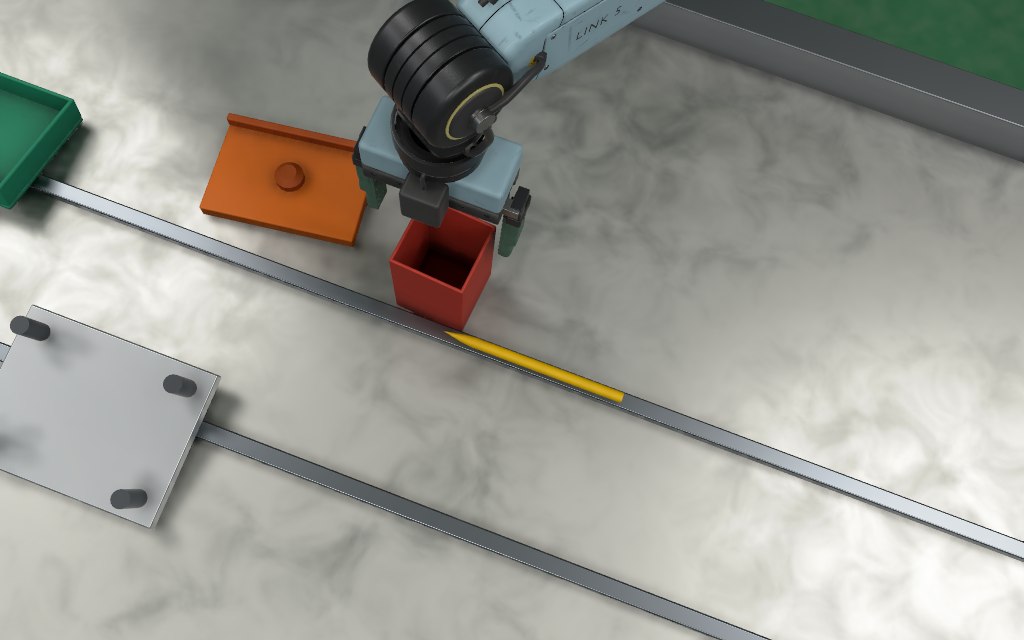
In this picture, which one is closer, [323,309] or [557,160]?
[323,309]

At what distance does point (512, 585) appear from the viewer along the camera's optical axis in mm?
735

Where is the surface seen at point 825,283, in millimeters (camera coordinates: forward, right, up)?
(847, 311, 36)

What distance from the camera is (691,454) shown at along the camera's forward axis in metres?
0.782

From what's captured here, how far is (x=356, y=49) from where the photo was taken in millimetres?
896

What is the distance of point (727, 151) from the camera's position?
0.887m

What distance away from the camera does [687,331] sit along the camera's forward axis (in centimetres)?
82.1

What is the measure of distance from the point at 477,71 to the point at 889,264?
54.6 centimetres

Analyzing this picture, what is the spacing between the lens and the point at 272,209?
816 mm

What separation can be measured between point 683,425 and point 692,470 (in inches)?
1.64

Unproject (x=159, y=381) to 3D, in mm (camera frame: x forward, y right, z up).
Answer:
(742, -307, -54)

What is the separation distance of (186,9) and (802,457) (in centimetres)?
76.9

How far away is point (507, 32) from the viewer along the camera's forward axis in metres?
0.516

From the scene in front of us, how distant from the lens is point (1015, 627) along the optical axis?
2.469 ft

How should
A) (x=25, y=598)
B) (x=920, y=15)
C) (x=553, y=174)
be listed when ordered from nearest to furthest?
(x=25, y=598) < (x=553, y=174) < (x=920, y=15)

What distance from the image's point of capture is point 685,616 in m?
0.725

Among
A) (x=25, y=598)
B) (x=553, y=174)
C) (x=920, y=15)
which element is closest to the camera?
(x=25, y=598)

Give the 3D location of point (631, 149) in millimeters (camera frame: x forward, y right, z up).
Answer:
(880, 123, 176)

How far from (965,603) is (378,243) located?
62.8cm

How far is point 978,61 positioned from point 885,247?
1362 millimetres

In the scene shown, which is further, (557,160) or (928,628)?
(557,160)

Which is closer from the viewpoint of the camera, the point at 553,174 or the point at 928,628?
the point at 928,628

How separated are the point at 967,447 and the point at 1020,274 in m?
0.197
